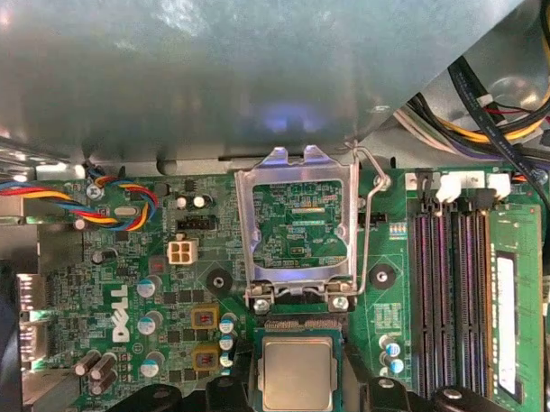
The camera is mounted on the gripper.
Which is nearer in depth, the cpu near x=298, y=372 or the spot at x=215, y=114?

Weighing the cpu near x=298, y=372 against the spot at x=215, y=114 for camera distance, the nearer is the spot at x=215, y=114.

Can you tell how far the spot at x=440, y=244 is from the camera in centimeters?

In camera coordinates, the spot at x=440, y=244 has a depth of 16.0 cm.

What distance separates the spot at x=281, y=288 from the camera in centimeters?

The distance from the camera to the spot at x=281, y=288 is 16.1 cm.

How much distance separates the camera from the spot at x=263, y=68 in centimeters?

Judging by eye, the spot at x=263, y=68 is 6.8 cm from the camera.

